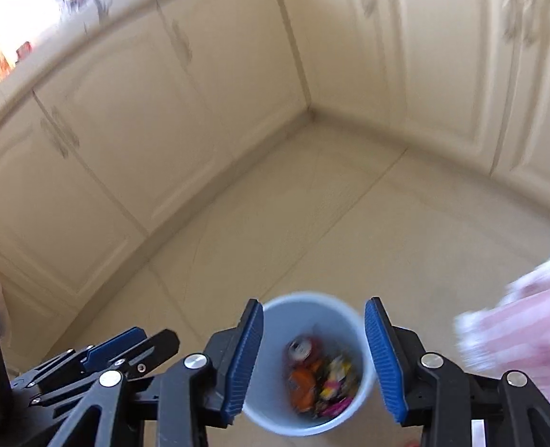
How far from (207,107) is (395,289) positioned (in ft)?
2.729

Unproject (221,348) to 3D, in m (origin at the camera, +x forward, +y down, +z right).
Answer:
(0.088, 0.040, -0.018)

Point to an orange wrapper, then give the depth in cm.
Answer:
(303, 383), 57.4 cm

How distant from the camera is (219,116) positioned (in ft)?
3.276

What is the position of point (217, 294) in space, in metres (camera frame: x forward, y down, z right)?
(0.887, 0.217, -0.183)

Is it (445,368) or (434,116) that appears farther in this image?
(434,116)

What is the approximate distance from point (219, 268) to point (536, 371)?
89.9 cm

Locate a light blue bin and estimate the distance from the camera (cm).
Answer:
(274, 333), 56.5 cm

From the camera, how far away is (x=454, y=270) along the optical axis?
2.240ft

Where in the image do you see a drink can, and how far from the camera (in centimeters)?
(300, 348), 60.7 centimeters

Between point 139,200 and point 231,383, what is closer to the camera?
point 231,383

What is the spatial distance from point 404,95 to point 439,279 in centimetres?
57.9

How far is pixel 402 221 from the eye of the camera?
0.835 metres

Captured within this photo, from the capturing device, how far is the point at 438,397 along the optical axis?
0.056m

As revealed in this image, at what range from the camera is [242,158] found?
3.827 ft

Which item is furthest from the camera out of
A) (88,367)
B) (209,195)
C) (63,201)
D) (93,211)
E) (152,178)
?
(209,195)

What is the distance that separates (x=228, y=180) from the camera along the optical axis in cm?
117.5

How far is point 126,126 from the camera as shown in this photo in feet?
2.604

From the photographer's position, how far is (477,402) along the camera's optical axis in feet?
0.173

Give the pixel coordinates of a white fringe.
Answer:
(474, 340)

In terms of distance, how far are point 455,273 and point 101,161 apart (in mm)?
1084
